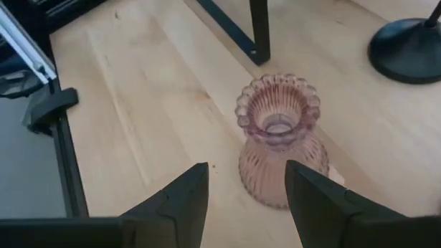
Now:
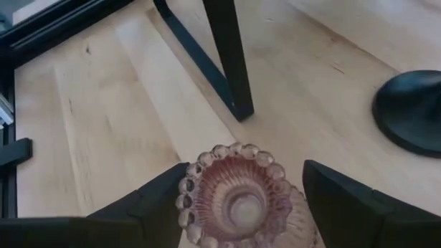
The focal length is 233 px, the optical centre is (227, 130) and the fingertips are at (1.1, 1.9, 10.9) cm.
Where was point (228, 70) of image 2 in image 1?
[255, 23]
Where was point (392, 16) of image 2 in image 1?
out of view
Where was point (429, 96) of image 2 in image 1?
[412, 34]
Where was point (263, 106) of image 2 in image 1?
[278, 53]
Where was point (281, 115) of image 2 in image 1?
[293, 60]
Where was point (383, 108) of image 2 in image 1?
[376, 50]
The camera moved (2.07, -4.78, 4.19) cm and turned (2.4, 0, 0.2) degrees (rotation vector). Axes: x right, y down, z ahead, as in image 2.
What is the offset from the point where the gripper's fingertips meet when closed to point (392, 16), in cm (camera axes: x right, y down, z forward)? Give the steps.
In image 1: out of view, so can't triangulate
Estimated depth ~ 21.1 cm
Right of the camera ~ 15.2 cm
Down from the camera ~ -10.4 cm
Offset = (right, down, depth) - fingertips = (15.2, -10.4, 21.1) - (1.1, 1.9, 10.9) = (14.1, -12.3, 10.2) cm
Between the fingers? no
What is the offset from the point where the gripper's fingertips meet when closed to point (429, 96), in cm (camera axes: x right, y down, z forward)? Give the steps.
In image 1: (412, 34)
Lens distortion: small
Corrected for the turn = (412, 34) rotated by (-2.4, 0, -0.2) degrees = (409, 45)
Disparity in y = 45 - 96 = -51 px
Pixels from centre = 45 - 130 = -85 px
Depth = (focal length * move down - pixels from centre * move ahead) / disparity = (233 * (-4.78) - (-85) * 4.19) / (-51) = (-1113.74 - (-356.15)) / (-51) = -757.59 / (-51) = 14.9 cm
Right of the camera ~ 13.1 cm
Down from the camera ~ -2.2 cm
Offset = (right, down, depth) - fingertips = (13.1, -2.2, 14.9) - (1.1, 1.9, 10.9) = (12.0, -4.1, 4.0) cm
Between the fingers? no
